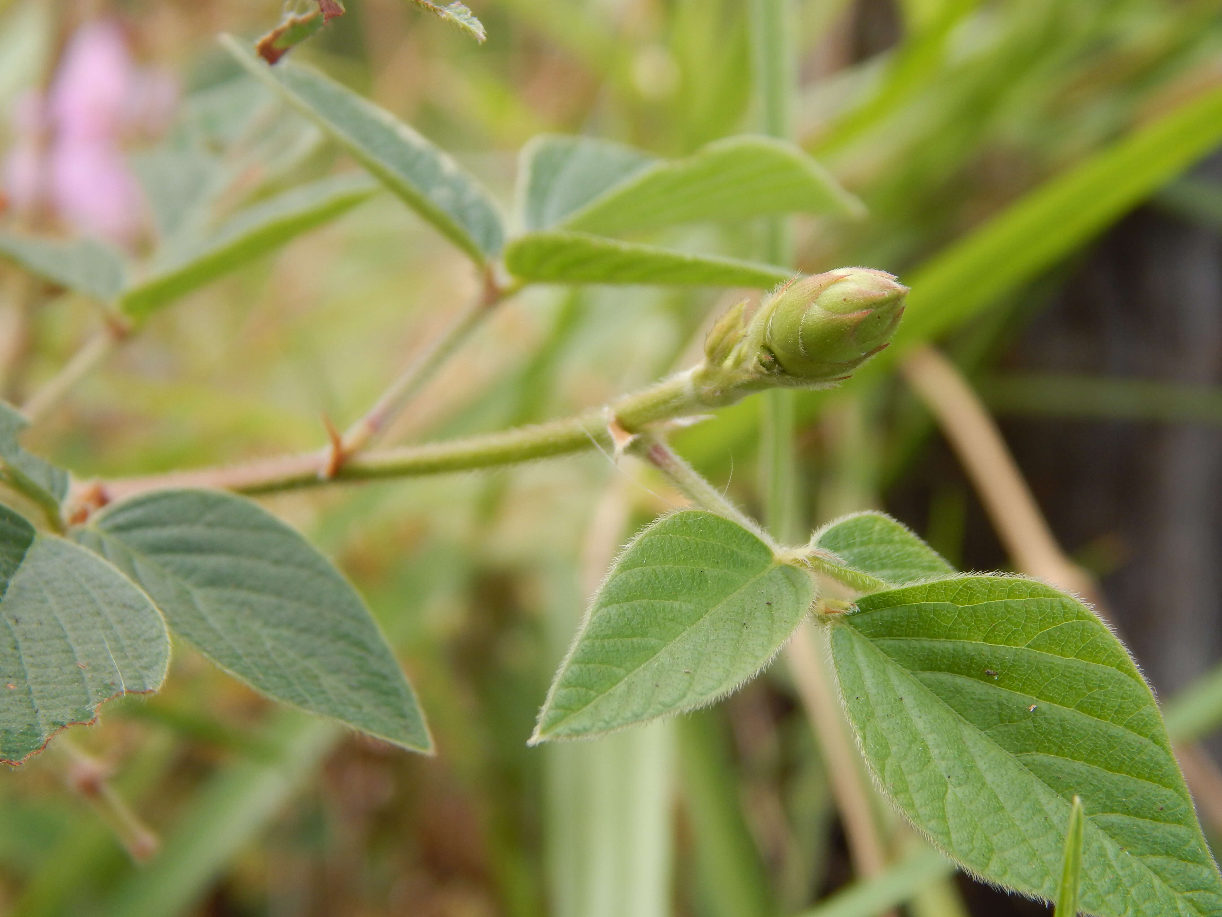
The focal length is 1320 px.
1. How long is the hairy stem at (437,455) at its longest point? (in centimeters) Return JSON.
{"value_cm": 4.2}
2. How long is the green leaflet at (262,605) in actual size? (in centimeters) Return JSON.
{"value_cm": 2.6}
